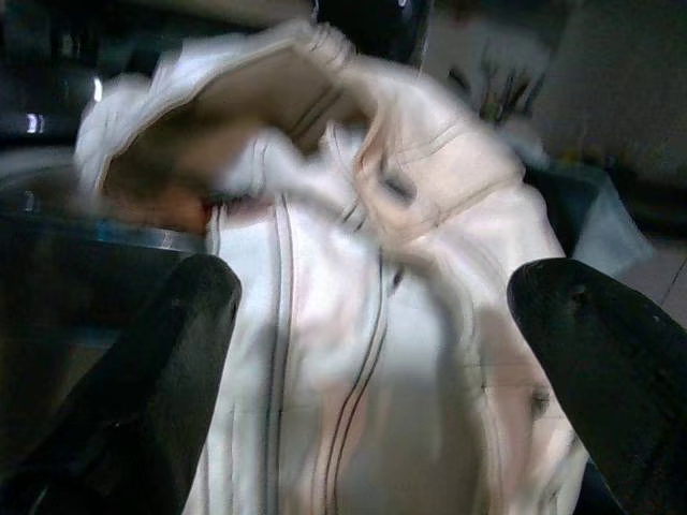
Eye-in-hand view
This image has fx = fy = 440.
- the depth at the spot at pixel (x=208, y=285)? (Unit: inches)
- It's about 3 in away.
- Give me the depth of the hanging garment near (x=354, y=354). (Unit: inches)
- Somewhere near 6 in.
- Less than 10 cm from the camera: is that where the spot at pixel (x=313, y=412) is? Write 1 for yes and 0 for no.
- 0
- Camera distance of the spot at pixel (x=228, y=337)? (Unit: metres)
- Somewhere near 0.10 m.
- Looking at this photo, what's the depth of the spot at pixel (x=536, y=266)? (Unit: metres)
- Somewhere near 0.10 m.
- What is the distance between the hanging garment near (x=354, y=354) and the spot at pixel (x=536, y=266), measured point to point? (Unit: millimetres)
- 67 mm or so.
